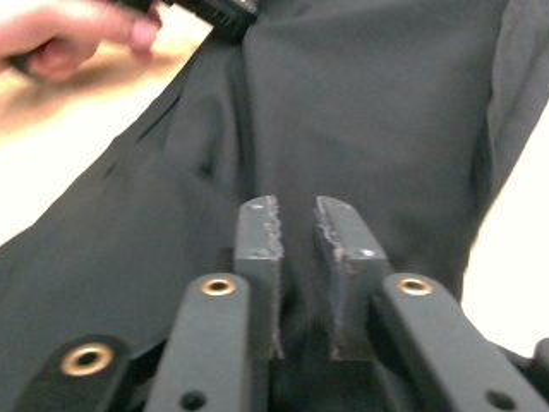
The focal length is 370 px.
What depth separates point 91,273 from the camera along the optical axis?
176mm

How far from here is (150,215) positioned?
0.615 ft

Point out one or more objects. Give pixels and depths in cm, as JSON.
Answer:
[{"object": "dark garment", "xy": [380, 103], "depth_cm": 21.4}]

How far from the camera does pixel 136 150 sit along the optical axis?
0.217 m

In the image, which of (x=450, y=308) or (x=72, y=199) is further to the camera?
(x=72, y=199)

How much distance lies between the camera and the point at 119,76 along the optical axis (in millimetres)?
263

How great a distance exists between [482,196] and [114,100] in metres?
0.229

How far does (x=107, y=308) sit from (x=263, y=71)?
0.522 ft

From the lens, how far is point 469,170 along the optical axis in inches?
7.30

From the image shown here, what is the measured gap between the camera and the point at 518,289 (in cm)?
15.3

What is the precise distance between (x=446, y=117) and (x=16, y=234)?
0.789ft

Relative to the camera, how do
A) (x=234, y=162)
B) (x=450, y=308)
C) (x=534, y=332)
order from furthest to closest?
(x=234, y=162), (x=534, y=332), (x=450, y=308)

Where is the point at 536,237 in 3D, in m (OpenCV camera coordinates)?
(0.113, 0.014, 0.164)

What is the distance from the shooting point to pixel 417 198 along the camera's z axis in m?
0.179

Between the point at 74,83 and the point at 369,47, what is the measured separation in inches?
8.15

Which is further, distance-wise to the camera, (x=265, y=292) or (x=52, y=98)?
(x=52, y=98)

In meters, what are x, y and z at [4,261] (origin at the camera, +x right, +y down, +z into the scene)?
(-0.139, 0.029, 0.186)

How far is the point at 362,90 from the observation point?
220mm
